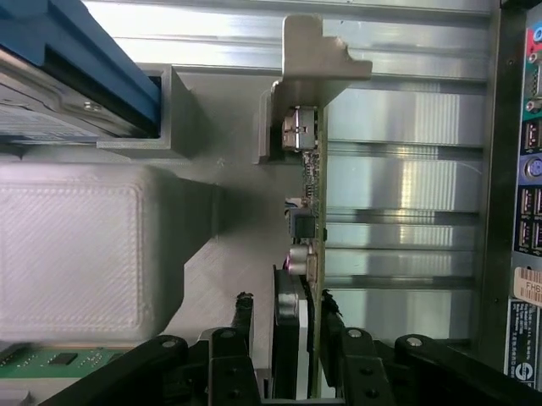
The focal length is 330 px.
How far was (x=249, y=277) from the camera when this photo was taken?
193mm

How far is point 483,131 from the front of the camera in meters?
0.19

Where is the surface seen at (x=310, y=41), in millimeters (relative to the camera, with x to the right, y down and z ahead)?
(8, -34, 69)

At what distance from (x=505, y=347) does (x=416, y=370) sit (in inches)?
5.45

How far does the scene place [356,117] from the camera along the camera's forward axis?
0.20m

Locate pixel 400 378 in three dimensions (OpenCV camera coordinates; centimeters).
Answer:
(3.6, 4.8, 9.2)

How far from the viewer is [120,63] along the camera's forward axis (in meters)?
0.11

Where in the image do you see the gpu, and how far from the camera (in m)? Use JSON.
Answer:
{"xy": [306, 224], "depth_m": 0.120}

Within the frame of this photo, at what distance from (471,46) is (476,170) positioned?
0.07 m

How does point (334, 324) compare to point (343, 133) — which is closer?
point (334, 324)

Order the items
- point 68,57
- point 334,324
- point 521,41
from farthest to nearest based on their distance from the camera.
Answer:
1. point 521,41
2. point 334,324
3. point 68,57

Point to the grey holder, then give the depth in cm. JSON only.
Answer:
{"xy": [174, 118], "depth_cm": 15.4}

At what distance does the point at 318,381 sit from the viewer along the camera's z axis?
0.386 ft

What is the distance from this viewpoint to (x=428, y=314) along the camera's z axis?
0.660 ft

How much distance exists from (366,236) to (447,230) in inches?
1.95

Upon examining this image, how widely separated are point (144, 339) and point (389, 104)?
0.19 m

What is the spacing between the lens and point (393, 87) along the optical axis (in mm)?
195

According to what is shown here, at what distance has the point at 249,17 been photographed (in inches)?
7.51
